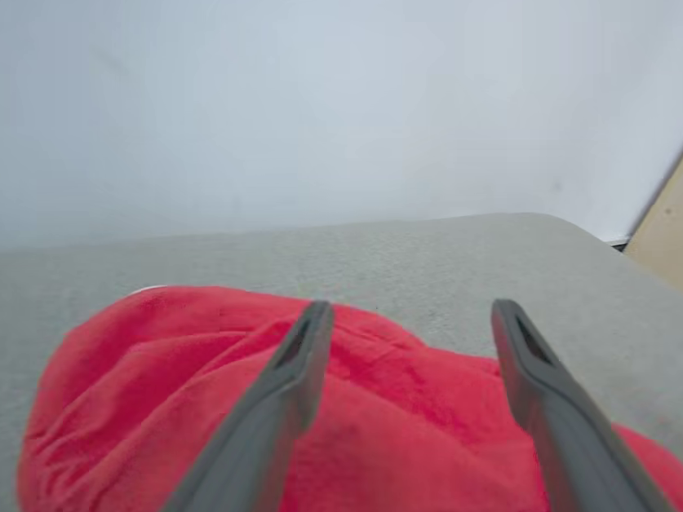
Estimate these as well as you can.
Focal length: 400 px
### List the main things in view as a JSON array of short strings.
["red fabric", "grey surface", "pale wall", "grey gripper fingers", "tan surface at the right edge"]

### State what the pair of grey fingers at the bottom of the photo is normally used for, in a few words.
Gripping and picking up objects

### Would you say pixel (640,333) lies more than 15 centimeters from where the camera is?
Yep

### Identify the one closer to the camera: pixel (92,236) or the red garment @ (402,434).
red garment @ (402,434)

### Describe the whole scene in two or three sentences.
A piece of bright red fabric lies crumpled on a grey surface, with two grey gripper fingers reaching in from the bottom of the view. Behind the surface is a plain, pale wall. A light tan surface is partly visible at the right edge.

